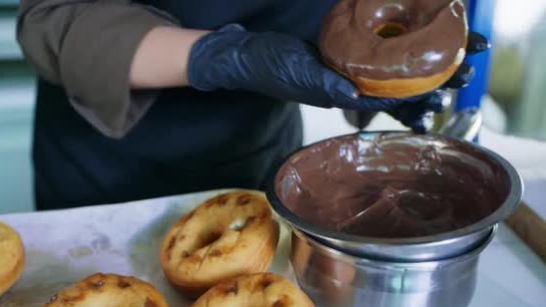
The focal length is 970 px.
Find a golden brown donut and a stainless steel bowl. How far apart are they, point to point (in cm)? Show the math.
Golden brown donut: at (220, 241), depth ≈ 74.0 cm
Stainless steel bowl: at (409, 243), depth ≈ 64.3 cm
Offset across the image ≈ 12.8 cm
Depth offset = 74.0 - 64.3 = 9.7 cm
Straight-line distance = √(offset across the image² + depth offset²) = √(12.8² + 9.7²) = 16.1 cm
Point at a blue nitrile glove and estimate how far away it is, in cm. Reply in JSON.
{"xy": [284, 72], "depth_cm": 76.0}
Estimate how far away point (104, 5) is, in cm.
83.0
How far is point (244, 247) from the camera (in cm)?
73.2
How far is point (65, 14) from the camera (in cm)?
83.6
